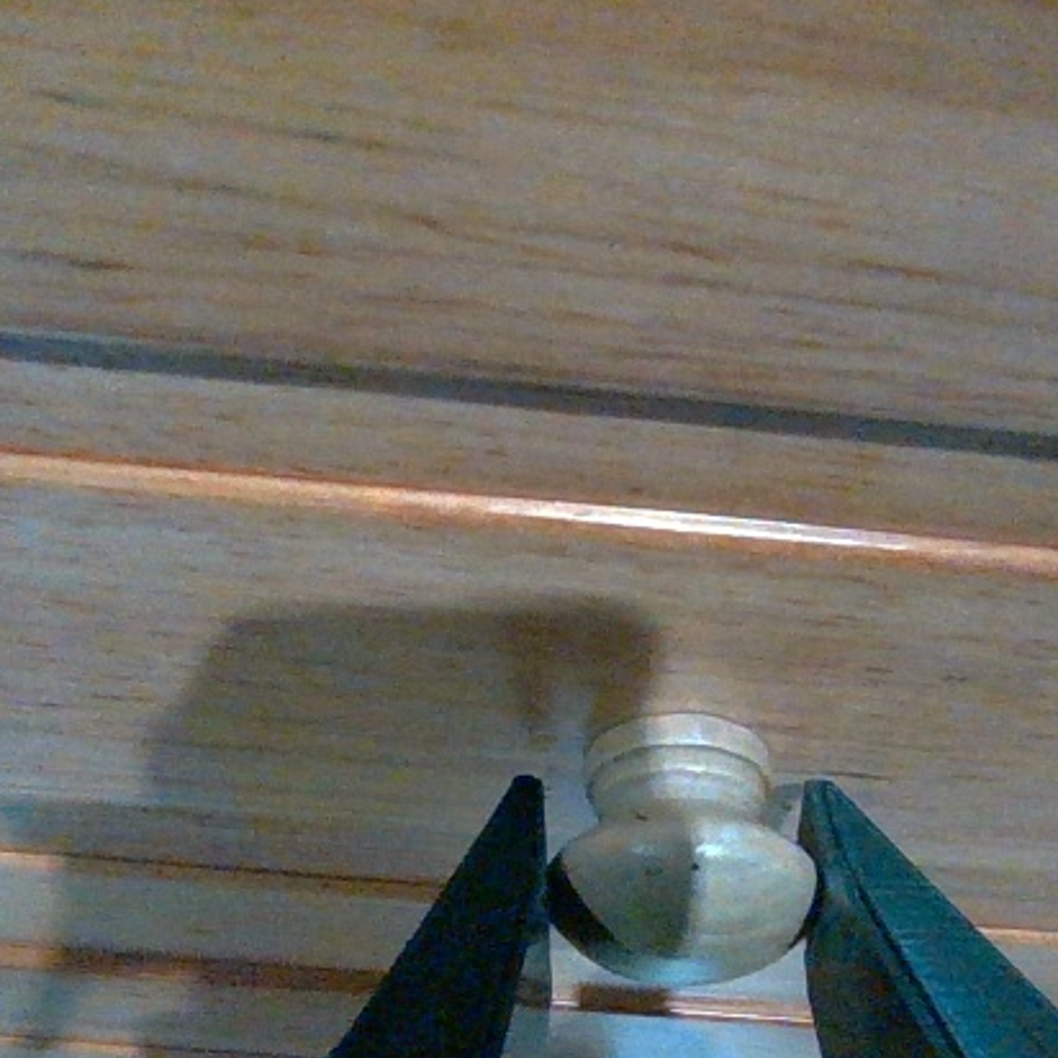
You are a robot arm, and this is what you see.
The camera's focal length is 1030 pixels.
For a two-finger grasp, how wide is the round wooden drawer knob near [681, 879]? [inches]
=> 0.8 inches
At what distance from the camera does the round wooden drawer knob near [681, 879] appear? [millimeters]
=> 83 millimeters
